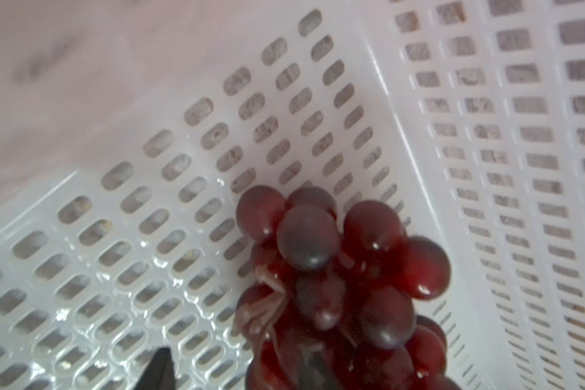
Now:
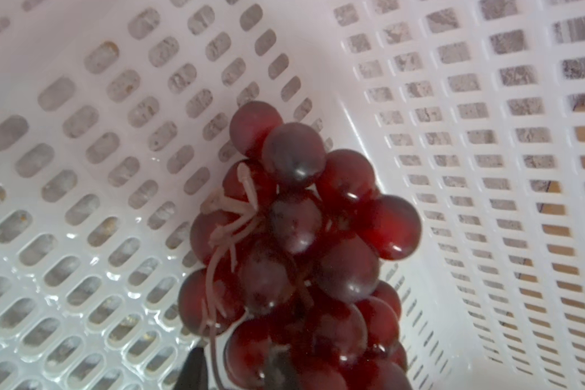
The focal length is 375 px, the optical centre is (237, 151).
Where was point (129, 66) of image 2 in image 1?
[221, 119]
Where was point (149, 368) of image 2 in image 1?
[212, 375]
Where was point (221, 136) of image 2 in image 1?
[295, 181]
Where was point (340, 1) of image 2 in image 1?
[424, 65]
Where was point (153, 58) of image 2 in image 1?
[241, 111]
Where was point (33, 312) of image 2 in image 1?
[126, 321]
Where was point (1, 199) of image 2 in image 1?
[108, 231]
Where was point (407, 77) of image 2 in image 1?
[482, 143]
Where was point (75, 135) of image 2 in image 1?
[170, 178]
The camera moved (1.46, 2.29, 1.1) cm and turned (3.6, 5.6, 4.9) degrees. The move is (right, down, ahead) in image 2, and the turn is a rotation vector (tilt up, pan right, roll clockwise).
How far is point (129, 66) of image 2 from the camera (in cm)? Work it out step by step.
In image 1: (221, 119)
Lens distortion: small
Without the rotation = (221, 119) rotated by (-3.6, -5.6, -4.9) degrees = (182, 146)
Disparity in y = 146 - 66 = 80 px
Pixels from centre = 146 - 151 = -5 px
Depth = (focal length × move down - pixels from centre × move ahead) / disparity = (375 × 2.29 - (-5) × 1.1) / 80 = (858.75 - (-5.5)) / 80 = 864.25 / 80 = 10.8 cm
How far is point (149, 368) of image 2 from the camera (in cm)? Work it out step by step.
In image 1: (212, 375)
Lens distortion: small, but non-square pixels can throw off triangulation
Estimated depth ≈ 13.2 cm
